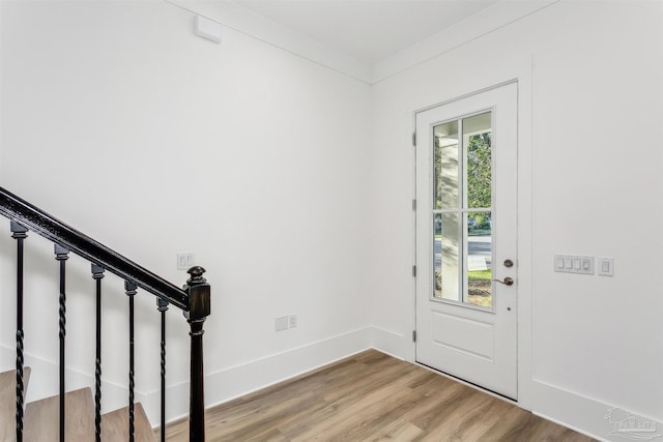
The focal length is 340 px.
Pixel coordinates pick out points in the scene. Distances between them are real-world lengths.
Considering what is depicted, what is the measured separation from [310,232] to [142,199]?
4.36 feet

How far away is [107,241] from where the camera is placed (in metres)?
2.01

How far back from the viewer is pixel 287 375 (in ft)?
9.16

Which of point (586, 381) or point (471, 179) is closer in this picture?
point (586, 381)

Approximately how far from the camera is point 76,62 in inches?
76.0

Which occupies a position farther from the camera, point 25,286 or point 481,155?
point 481,155

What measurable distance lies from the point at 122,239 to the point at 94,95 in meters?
0.85

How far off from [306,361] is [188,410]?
97 cm

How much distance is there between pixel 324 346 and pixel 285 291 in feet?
2.21

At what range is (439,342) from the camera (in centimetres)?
291

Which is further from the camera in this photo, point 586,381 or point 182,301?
point 586,381

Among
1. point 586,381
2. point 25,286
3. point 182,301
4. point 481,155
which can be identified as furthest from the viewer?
point 481,155

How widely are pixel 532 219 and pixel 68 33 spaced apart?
9.99 feet

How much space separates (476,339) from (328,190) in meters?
1.72

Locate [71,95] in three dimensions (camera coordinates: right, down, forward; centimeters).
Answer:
(-145, -70, 192)

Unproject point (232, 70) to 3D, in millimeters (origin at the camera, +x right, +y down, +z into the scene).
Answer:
(-726, -1102, 2514)

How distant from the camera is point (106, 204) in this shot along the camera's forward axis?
2.02 m

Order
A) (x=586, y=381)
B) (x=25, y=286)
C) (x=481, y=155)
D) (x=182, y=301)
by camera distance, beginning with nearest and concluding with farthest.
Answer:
(x=182, y=301)
(x=25, y=286)
(x=586, y=381)
(x=481, y=155)

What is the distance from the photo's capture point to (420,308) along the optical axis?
3055 millimetres

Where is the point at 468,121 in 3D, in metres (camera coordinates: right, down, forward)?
(1.09, -0.79, 2.72)

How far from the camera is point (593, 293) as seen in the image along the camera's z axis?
6.82ft

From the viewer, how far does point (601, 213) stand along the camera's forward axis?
2.04m

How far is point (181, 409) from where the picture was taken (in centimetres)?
227
